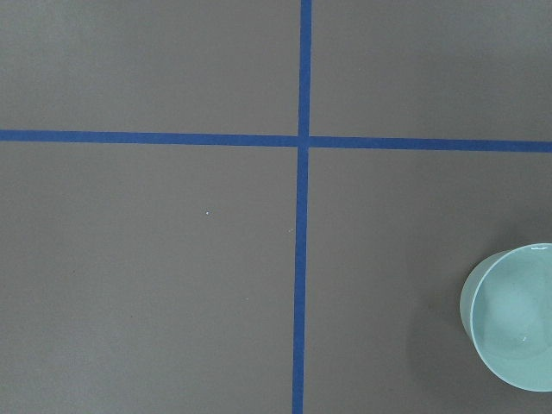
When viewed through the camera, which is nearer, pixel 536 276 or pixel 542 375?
pixel 542 375

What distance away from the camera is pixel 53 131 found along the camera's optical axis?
367mm

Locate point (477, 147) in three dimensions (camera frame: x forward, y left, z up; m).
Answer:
(0.366, -0.184, 0.056)

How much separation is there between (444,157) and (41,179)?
1.215 ft

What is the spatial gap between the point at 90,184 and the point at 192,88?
0.421 feet

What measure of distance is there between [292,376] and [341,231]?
0.466 ft

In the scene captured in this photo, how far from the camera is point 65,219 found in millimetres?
369

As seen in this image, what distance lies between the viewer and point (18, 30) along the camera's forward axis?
0.365 meters

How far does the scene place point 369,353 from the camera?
371 millimetres

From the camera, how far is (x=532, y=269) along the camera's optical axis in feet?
1.197

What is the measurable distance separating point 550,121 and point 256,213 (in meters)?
0.283

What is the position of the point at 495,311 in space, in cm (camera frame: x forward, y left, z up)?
(36.6, -20.1, -9.5)

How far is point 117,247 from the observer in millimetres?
369

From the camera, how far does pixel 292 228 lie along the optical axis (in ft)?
1.208

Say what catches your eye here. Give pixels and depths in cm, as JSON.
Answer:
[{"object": "bowl", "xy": [515, 316], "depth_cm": 36.6}]

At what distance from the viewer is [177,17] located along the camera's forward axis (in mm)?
364
